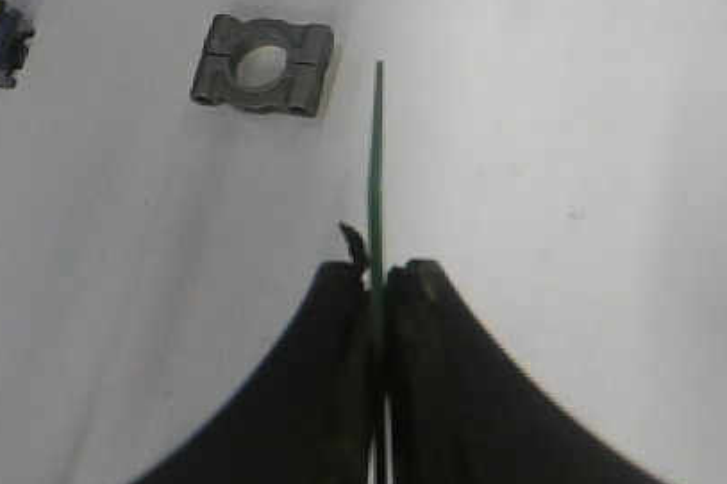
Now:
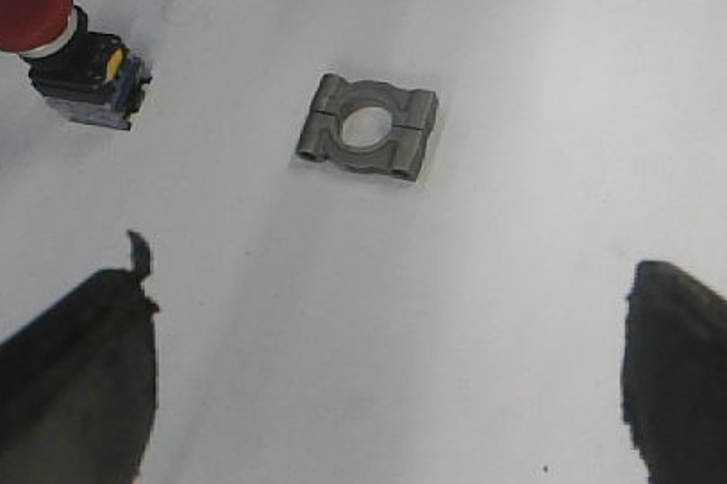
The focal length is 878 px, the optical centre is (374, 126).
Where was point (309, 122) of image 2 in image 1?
[203, 65]
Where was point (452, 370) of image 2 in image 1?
hidden
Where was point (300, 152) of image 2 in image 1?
[196, 97]
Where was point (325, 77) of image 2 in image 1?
[217, 18]
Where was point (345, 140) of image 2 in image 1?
[241, 81]
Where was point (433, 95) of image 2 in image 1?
[327, 29]
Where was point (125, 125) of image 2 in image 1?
[10, 83]
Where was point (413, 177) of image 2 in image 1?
[311, 113]
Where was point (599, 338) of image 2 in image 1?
[500, 257]
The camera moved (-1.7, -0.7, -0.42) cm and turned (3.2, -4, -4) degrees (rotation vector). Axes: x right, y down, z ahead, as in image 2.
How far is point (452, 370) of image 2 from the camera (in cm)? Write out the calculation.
Same point in image 1: hidden, so can't triangulate
Estimated depth: about 32.7 cm
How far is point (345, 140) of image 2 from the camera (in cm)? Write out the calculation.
Same point in image 1: (241, 81)
Lens distortion: small
Without the rotation = (241, 81) rotated by (-3.2, 4, 4) degrees = (305, 123)
Disparity in x = 305 - 345 = -40 px
Pixels from centre = 305 - 374 = -69 px
Depth = (focal length * move right - pixels from centre * move ahead) / disparity = (878 * (-1.7) - (-69) * (-0.42)) / (-40) = (-1492.6 - 28.98) / (-40) = -1521.58 / (-40) = 38.0 cm
